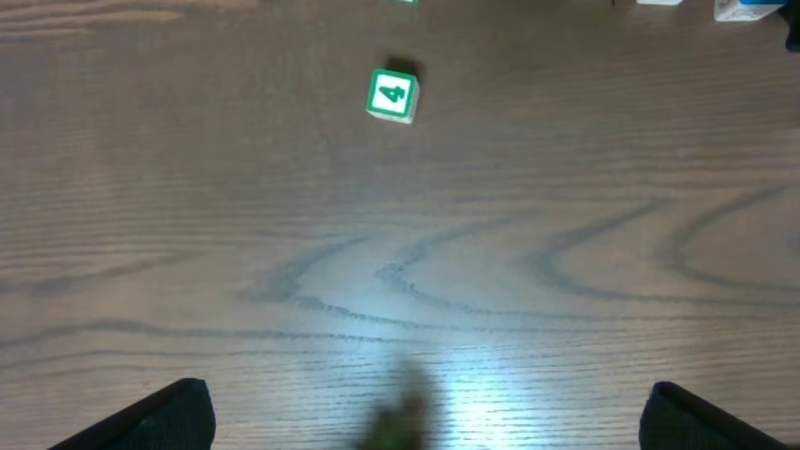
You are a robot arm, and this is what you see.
Please report the distance between the lens and the block at x=394, y=86. A rough figure will do.
=> 0.32m
How wide is the block at x=394, y=86 where the fingers would close on it? A rough figure will do.
=> 0.03m
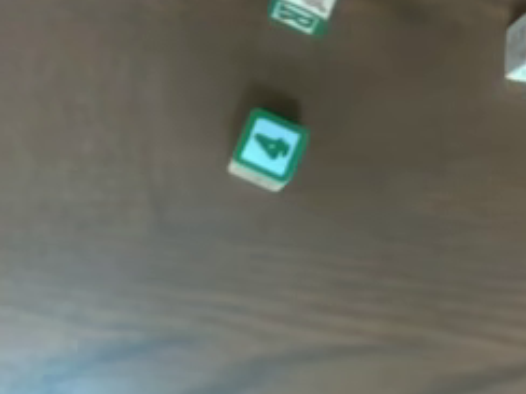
Please report the distance between the lens and the green block at x=272, y=143. A rough figure will do.
=> 0.34m
How wide is the green block at x=272, y=143 where the fingers would close on it? A rough figure will do.
=> 0.03m
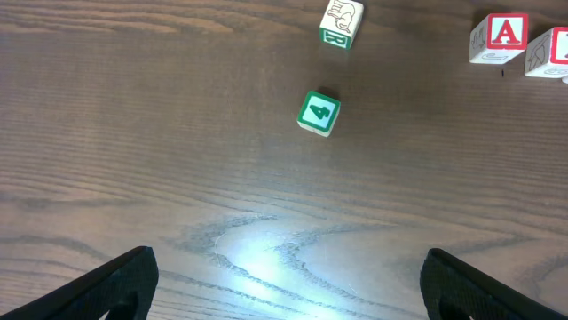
Please report the distance between the lens and the green block at x=330, y=36. A rough figure will do.
=> 0.26m
How wide is the green-marked cube at x=320, y=108 where the fingers would close on it? A rough figure will do.
=> 0.03m
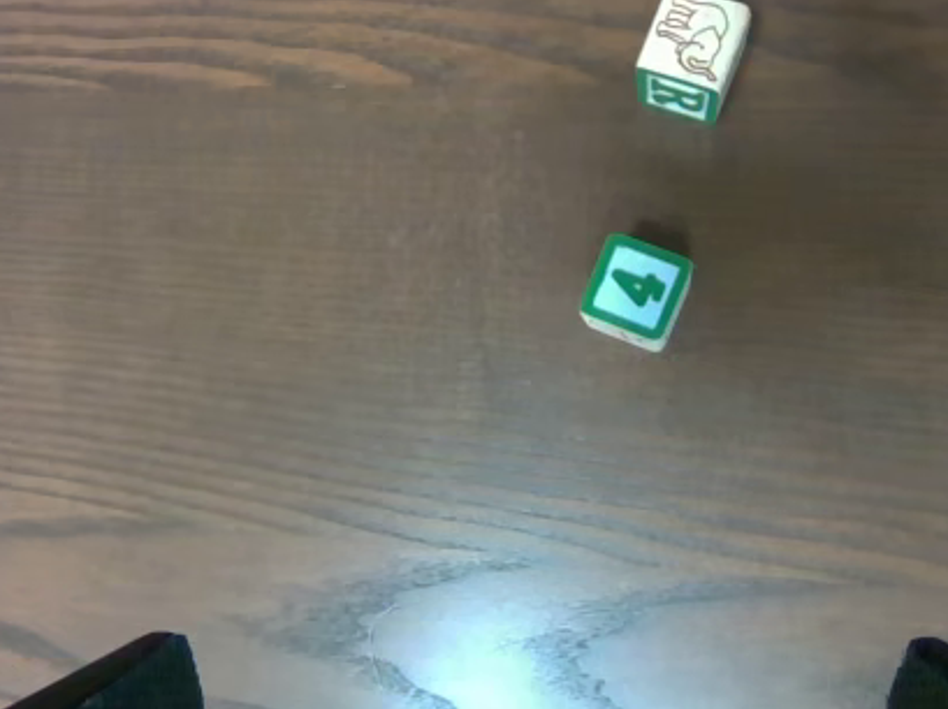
Please report the distance between the lens and the green-marked cube at x=640, y=276. A rough figure will do.
=> 0.25m
